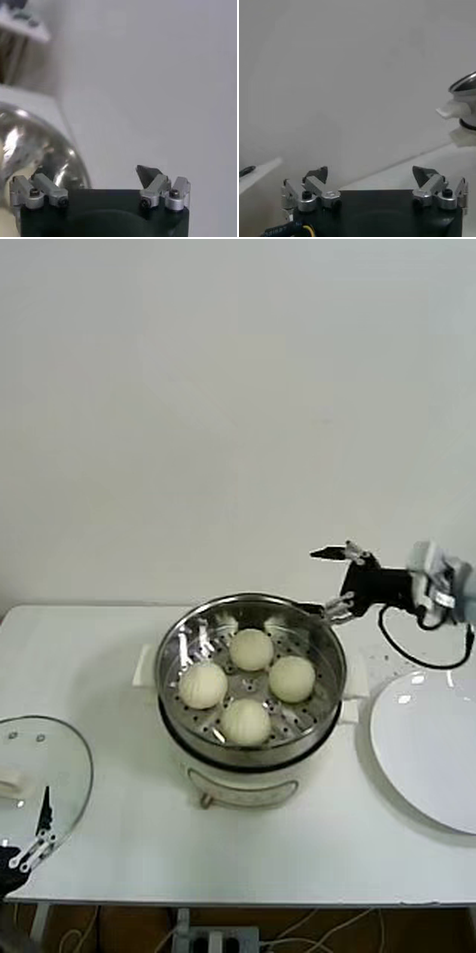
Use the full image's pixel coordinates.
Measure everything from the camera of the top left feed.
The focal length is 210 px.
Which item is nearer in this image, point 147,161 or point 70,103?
point 147,161

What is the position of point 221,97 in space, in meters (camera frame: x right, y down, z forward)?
(0.180, -0.037, 0.406)

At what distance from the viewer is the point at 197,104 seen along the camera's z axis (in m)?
0.435

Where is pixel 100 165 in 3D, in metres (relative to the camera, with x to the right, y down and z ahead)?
(-0.053, 0.136, 0.607)

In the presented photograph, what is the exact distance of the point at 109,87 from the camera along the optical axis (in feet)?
2.067

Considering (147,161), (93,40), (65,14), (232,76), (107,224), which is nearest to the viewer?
(107,224)

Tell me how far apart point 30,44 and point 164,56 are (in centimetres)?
107.0

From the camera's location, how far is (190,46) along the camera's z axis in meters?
0.463

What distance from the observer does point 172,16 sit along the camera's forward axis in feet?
1.665

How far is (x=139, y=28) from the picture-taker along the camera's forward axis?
0.576 meters

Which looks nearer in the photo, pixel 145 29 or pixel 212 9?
pixel 212 9

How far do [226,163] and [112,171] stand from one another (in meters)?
0.280

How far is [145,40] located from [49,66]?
1.903ft

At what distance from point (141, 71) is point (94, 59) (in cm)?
22.5

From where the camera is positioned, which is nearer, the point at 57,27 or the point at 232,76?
the point at 232,76

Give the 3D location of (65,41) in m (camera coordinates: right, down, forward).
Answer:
(-0.232, -0.334, 0.891)

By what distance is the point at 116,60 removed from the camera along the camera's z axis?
623 mm

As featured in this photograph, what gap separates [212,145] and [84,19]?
0.651 m

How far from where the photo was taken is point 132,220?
13.2cm

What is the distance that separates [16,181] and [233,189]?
1.138ft

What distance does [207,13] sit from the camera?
1.480ft

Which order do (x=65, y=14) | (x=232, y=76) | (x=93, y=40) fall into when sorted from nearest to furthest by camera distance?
(x=232, y=76) < (x=93, y=40) < (x=65, y=14)

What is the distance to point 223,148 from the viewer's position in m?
0.391
